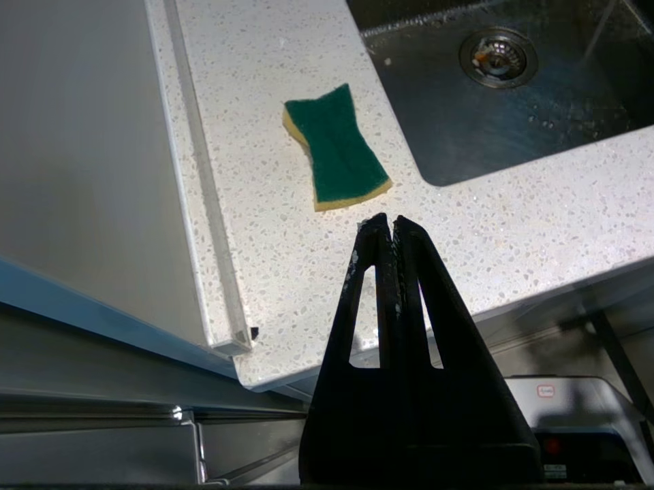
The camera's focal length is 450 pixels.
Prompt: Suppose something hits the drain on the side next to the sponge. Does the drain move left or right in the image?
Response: right

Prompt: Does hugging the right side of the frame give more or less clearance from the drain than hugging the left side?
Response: less

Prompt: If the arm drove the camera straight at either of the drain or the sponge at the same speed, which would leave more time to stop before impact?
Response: the drain

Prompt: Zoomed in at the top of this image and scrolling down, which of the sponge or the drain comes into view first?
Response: the drain

